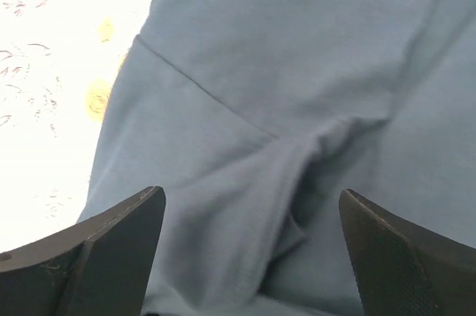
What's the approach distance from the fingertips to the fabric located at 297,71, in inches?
3

